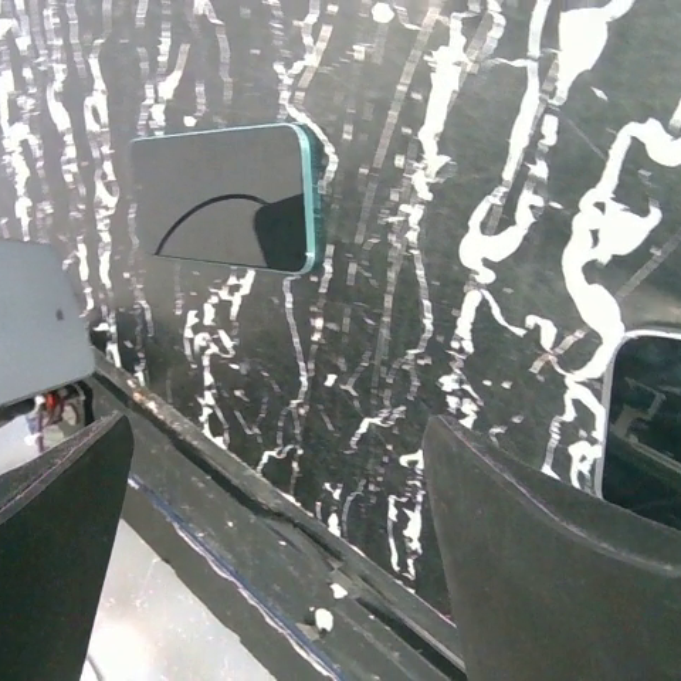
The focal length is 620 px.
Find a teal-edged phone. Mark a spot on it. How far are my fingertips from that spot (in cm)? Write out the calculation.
Where the fingertips would meet: pixel (276, 429), depth ≈ 14.9 cm
Teal-edged phone: pixel (226, 180), depth ≈ 32.9 cm
Ahead = object depth − fingertip depth = 32.9 − 14.9 = 18.0 cm
Right of the fingertips ≈ -2.9 cm
Down from the fingertips ≈ -10.9 cm
Total distance = √(ahead² + right² + down²) = √(18.0² + (-2.9)² + (-10.9)²) = 21.2 cm
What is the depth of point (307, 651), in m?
0.39
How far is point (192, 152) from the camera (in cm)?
34.4
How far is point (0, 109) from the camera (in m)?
0.52
